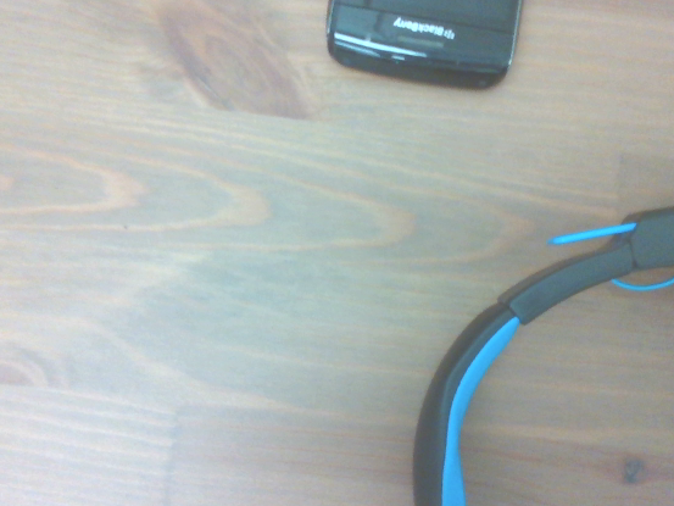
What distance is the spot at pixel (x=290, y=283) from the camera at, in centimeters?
22.8 centimeters.
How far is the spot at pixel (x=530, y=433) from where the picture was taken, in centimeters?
Roughly 22.4 centimeters.
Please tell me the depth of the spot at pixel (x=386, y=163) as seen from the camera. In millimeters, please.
The spot at pixel (x=386, y=163) sits about 233 millimeters away.
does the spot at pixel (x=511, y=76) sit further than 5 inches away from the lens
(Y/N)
Y
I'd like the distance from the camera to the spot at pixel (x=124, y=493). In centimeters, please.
That's 21.8 centimeters.
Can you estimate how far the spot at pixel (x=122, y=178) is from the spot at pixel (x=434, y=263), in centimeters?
About 10.0 centimeters, straight-line.
